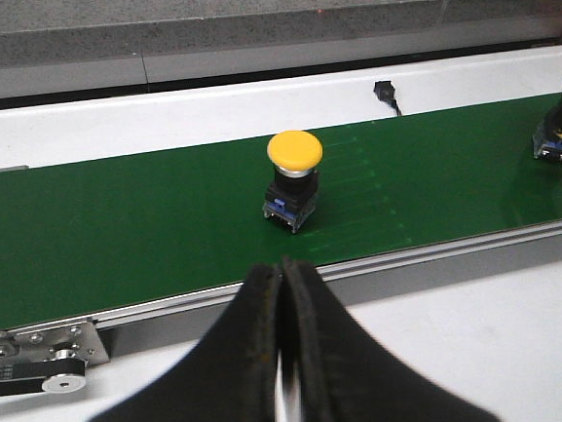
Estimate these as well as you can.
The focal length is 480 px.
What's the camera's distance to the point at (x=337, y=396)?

0.065 metres

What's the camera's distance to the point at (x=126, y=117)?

0.557 metres

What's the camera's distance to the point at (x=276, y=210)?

0.357 metres

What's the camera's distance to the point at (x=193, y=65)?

0.583 metres

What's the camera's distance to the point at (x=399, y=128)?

0.454 metres

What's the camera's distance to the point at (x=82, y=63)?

0.542 metres

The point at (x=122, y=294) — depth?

0.337 metres

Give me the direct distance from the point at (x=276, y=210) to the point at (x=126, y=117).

0.289 metres

